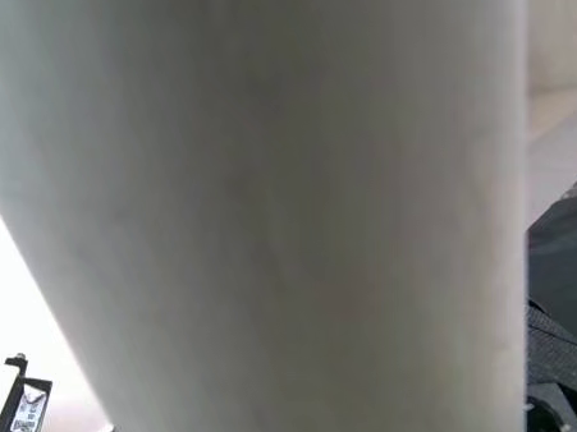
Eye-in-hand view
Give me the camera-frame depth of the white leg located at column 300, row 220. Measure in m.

Roughly 0.045 m

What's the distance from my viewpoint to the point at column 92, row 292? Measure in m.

Roughly 0.053 m

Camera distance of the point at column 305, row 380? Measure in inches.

Roughly 2.1 in

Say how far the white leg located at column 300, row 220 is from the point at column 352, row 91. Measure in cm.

Roughly 1.2 cm

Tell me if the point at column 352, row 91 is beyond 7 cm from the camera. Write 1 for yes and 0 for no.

0

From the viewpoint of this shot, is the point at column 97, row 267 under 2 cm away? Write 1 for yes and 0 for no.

0

